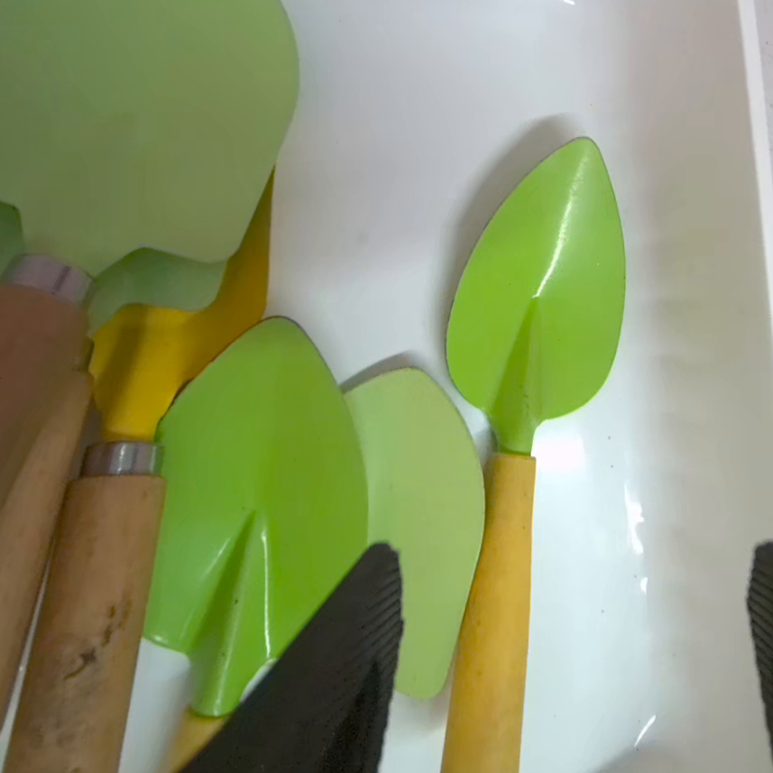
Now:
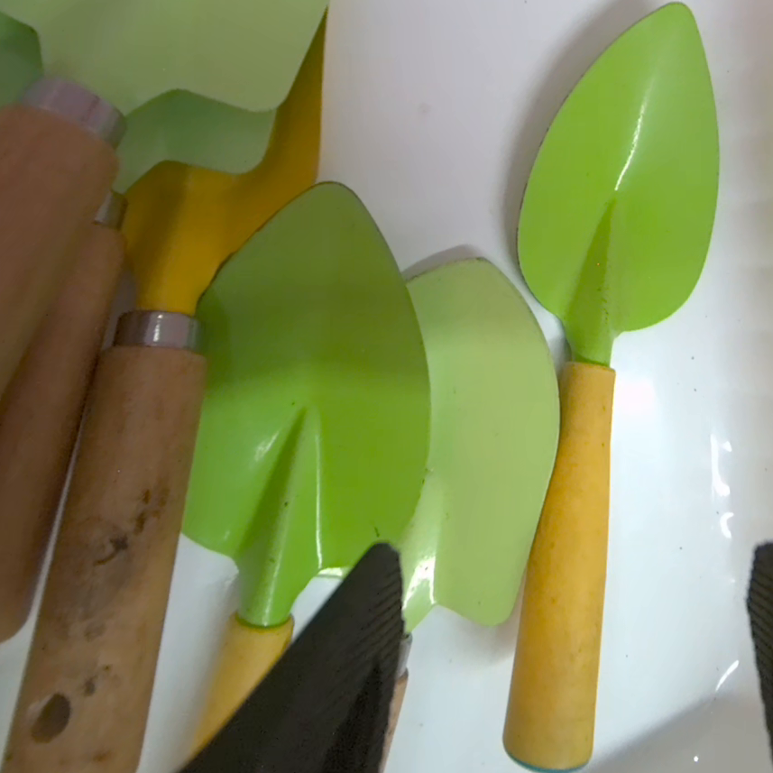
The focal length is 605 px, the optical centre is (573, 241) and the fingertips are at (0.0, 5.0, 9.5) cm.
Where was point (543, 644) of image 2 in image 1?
[470, 714]
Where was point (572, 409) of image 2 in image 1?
[496, 496]
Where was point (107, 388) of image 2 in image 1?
[77, 516]
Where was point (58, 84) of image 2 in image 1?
[39, 261]
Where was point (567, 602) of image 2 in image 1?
[492, 673]
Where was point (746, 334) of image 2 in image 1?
[654, 415]
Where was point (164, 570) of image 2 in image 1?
[127, 676]
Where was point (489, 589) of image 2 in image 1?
[423, 666]
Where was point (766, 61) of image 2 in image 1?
[660, 179]
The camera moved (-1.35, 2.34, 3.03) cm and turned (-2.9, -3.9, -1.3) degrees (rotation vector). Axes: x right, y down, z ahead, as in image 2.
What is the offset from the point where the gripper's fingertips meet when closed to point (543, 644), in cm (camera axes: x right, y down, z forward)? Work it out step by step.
In image 1: (470, 714)
Lens distortion: small
With the camera's turn undone = (470, 714) rotated by (2.9, 3.9, 1.3) degrees = (505, 661)
Shift in x = 505 - 543 = -38 px
Pixels from centre = 505 - 573 = -68 px
Depth = (focal length × move right - pixels from centre × move ahead) / shift = (605 × (-1.35) - (-68) × 3.03) / (-38) = (-816.75 - (-206.04)) / (-38) = -610.71 / (-38) = 16.1 cm
Right of the camera ≈ -0.8 cm
Down from the camera ≈ 10.1 cm
Offset = (right, down, depth) - fingertips = (-0.8, 10.1, 16.1) - (0.0, 5.0, 9.5) = (-0.8, 5.1, 6.6) cm
Between the fingers? no
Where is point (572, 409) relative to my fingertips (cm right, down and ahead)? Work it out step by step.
In image 1: (496, 496)
Lens distortion: small, but non-square pixels can throw off triangulation
Depth by eye ≈ 18.3 cm
Right of the camera ≈ 0.0 cm
Down from the camera ≈ 4.8 cm
Offset = (right, down, depth) - fingertips = (0.0, 4.8, 18.3) - (0.0, 5.0, 9.5) = (0.0, -0.2, 8.8) cm
Between the fingers? no
